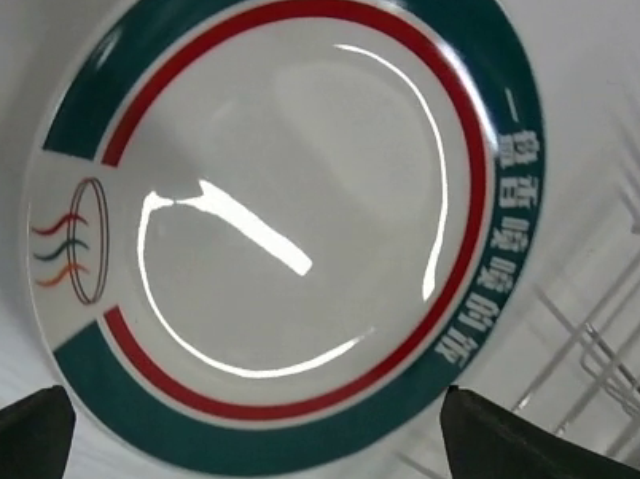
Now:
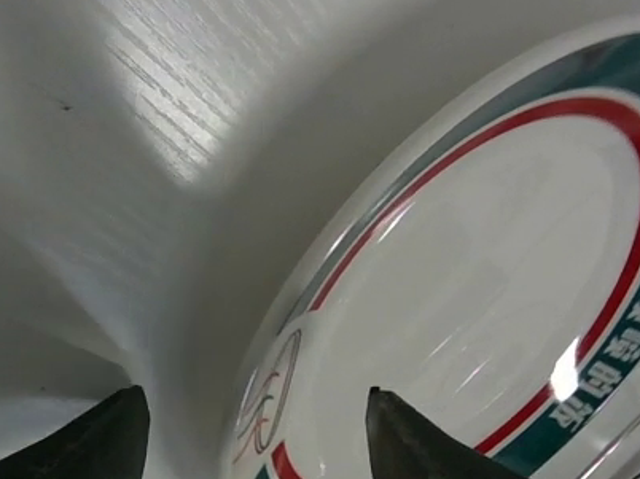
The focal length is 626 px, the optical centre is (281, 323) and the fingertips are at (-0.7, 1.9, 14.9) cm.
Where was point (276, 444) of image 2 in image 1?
[107, 306]
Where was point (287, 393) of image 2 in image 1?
[107, 254]
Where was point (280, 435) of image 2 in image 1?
[111, 298]
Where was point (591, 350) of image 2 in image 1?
[464, 281]
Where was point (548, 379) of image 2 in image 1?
[429, 307]
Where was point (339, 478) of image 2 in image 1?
[203, 379]
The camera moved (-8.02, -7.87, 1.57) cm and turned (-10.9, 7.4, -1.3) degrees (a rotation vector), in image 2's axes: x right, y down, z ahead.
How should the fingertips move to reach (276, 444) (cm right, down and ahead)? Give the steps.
In image 1: (107, 306)
Lens distortion: small
With the camera's turn undone = (107, 306) rotated by (10.9, -7.4, 1.3) degrees = (12, 176)
Parallax in y = 176 − 444 = -268 px
Pixels from centre = 176 − 323 = -147 px
Depth = (focal length × move down − pixels from centre × move ahead) ÷ parallax = (626 × (-7.87) − (-147) × 1.57) ÷ (-268) = (-4926.62 − (-230.79)) ÷ (-268) = -4695.83 ÷ (-268) = 17.5 cm
Right of the camera = (x − centre x) × depth ÷ focal length = (276 − 281) × 17.5 ÷ 626 = -0.1 cm
Down from the camera = (y − centre y) × depth ÷ focal length = (444 − 323) × 17.5 ÷ 626 = 3.4 cm
From the fingertips = (right, down, depth) − fingertips = (-0.1, 3.4, 17.5) − (-0.7, 1.9, 14.9) = (0.6, 1.5, 2.6) cm
Is that point where the fingertips would close? no
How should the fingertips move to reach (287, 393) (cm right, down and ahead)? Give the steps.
In image 1: (107, 254)
Lens distortion: small
With the camera's turn undone = (107, 254) rotated by (10.9, -7.4, 1.3) degrees = (10, 117)
Parallax in x = 10 − 287 = -277 px
Pixels from centre = 10 − 281 = -271 px
Depth = (focal length × move right − pixels from centre × move ahead) ÷ parallax = (626 × (-8.02) − (-271) × 1.57) ÷ (-277) = (-5020.52 − (-425.47)) ÷ (-277) = -4595.05 ÷ (-277) = 16.6 cm
Right of the camera = (x − centre x) × depth ÷ focal length = (287 − 281) × 16.6 ÷ 626 = 0.2 cm
Down from the camera = (y − centre y) × depth ÷ focal length = (393 − 323) × 16.6 ÷ 626 = 1.9 cm
From the fingertips = (right, down, depth) − fingertips = (0.2, 1.9, 16.6) − (-0.7, 1.9, 14.9) = (0.9, 0.0, 1.7) cm
Is that point where the fingertips would close? maybe
